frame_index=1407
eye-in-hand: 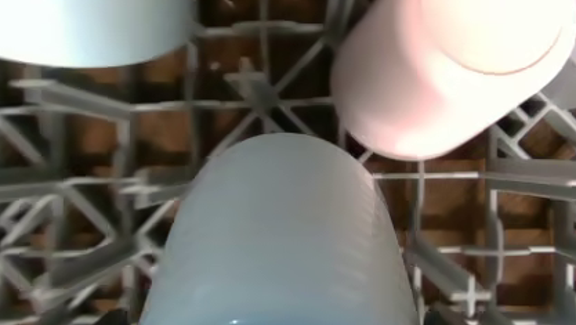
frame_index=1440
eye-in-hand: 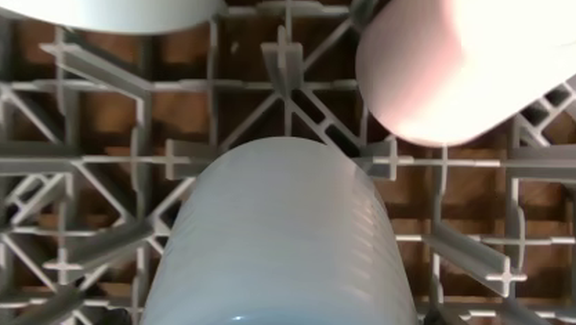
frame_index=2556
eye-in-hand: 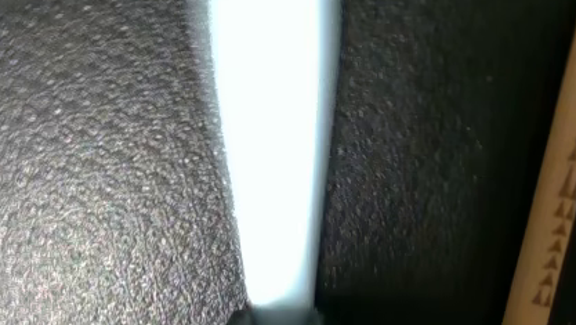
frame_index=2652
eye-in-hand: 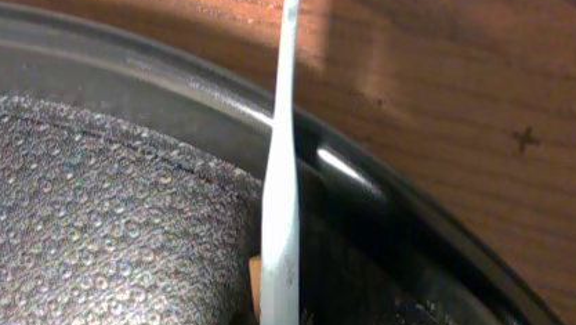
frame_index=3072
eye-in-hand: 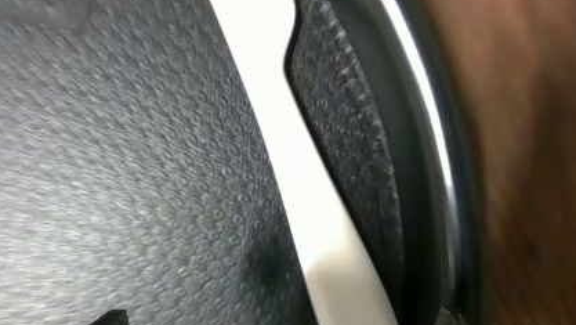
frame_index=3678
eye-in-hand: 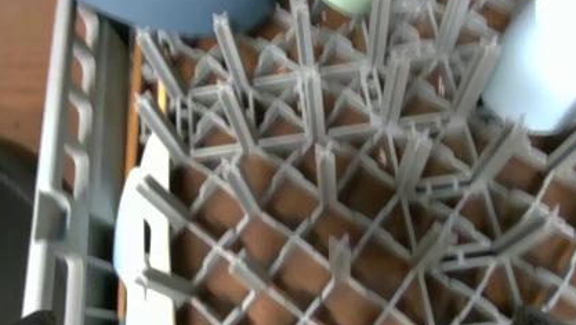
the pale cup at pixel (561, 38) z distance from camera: 9.7 inches
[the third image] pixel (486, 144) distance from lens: 3.6 inches
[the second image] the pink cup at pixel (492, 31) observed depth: 5.2 inches
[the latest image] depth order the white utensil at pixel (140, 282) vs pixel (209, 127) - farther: pixel (209, 127)
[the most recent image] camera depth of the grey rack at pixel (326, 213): 12.5 inches
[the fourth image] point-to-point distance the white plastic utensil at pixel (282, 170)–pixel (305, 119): 0.5 inches
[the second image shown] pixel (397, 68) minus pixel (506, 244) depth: -1.4 inches
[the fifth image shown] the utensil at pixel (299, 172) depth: 5.3 inches
